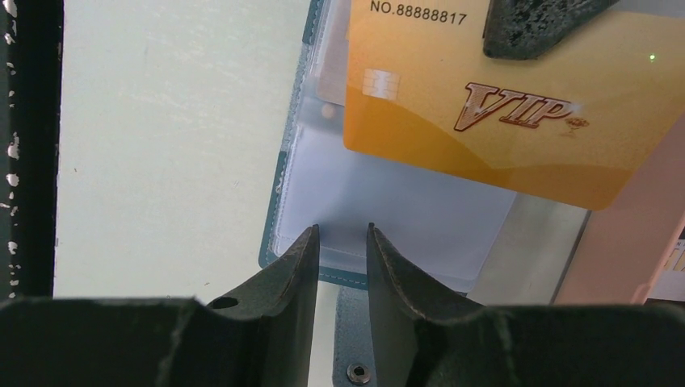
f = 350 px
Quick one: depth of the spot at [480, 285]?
0.18 meters.
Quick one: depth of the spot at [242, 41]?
0.13 meters.
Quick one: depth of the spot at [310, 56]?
0.13 meters.
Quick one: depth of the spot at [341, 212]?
0.15 meters.
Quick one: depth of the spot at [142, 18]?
0.13 meters.
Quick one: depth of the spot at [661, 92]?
0.08 meters.
